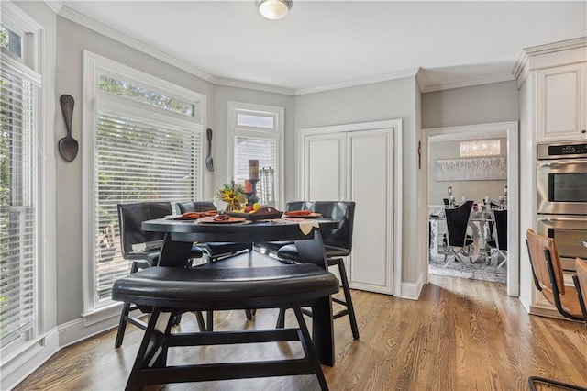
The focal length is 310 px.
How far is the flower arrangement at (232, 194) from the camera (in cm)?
211.7
